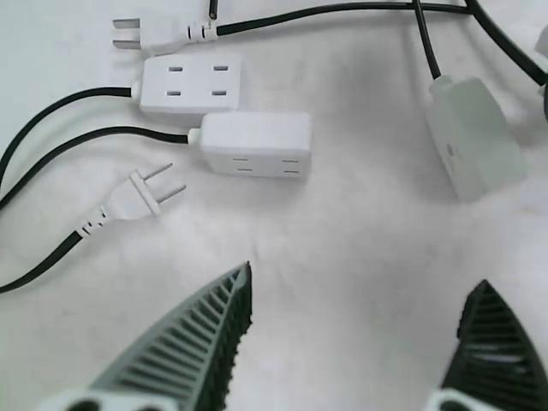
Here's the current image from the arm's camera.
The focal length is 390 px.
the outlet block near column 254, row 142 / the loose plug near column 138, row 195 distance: 5.8 cm
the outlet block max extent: 4.6 cm
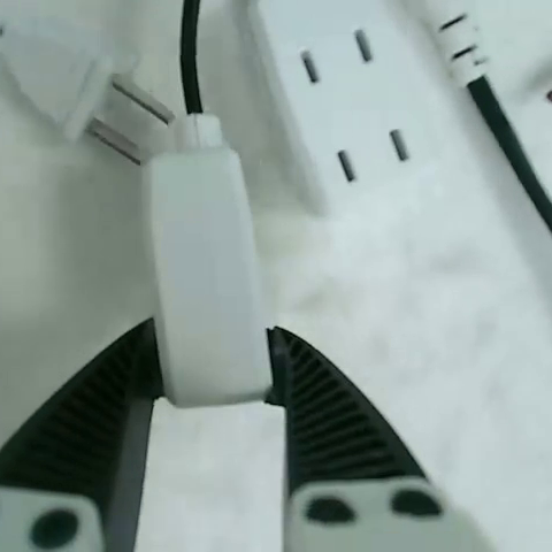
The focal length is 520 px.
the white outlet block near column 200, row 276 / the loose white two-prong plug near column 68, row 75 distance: 6.8 cm
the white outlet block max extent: 6.3 cm
